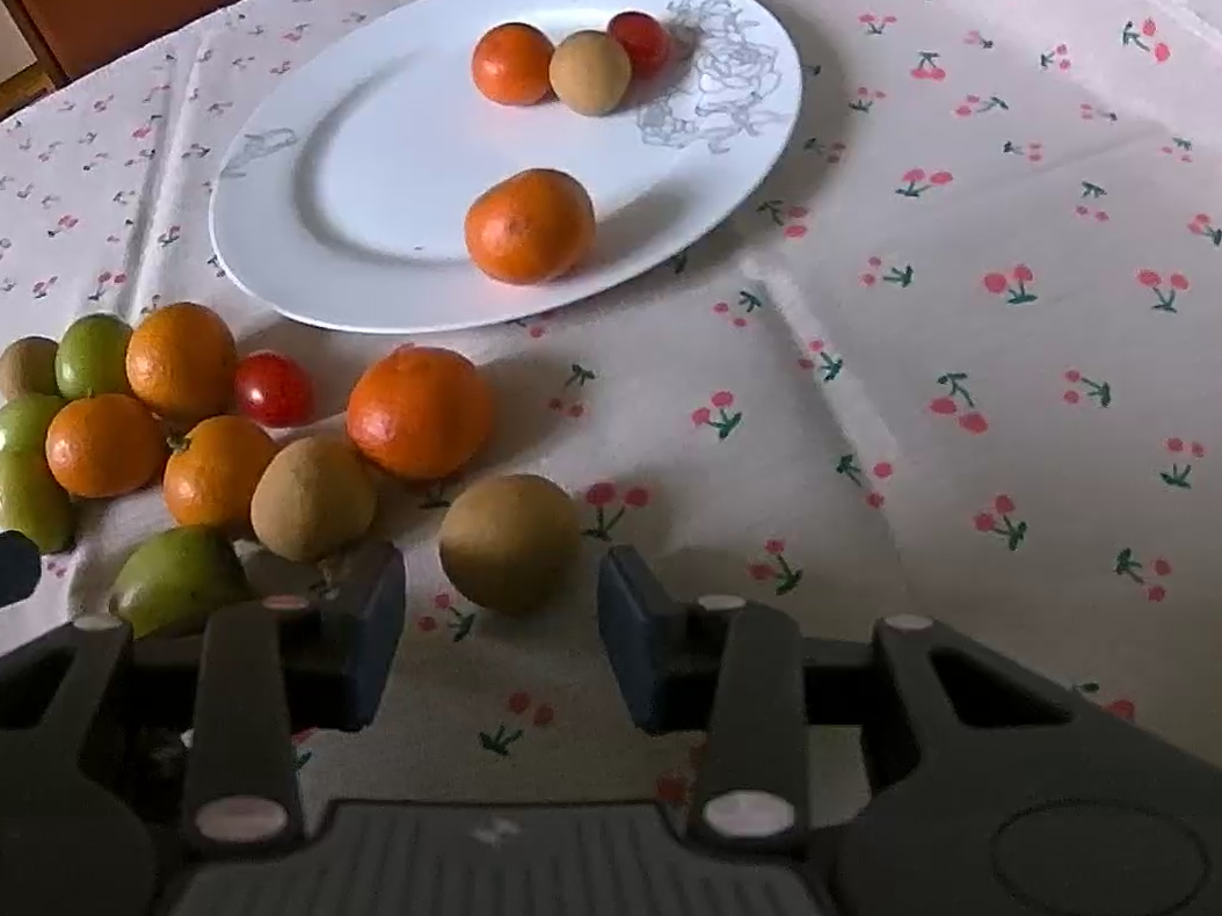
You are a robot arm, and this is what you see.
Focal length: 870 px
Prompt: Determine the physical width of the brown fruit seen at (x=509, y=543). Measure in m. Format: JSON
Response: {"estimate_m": 0.027}

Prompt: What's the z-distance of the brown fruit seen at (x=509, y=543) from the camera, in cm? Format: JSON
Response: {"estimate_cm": 16.2}

